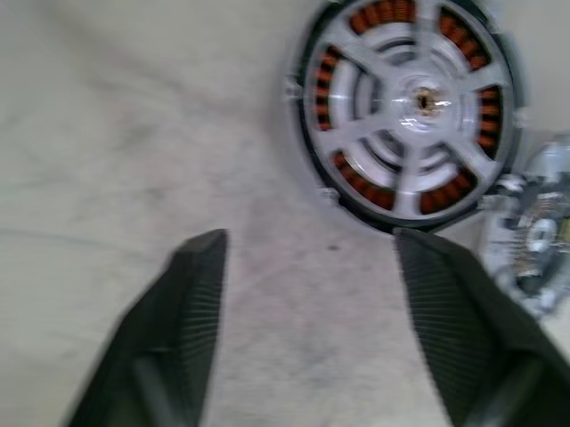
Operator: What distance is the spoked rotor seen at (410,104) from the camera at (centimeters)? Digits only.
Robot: 13.2
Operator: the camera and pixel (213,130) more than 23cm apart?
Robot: no
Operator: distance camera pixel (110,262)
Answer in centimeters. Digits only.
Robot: 13.3
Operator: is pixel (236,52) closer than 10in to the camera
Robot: yes
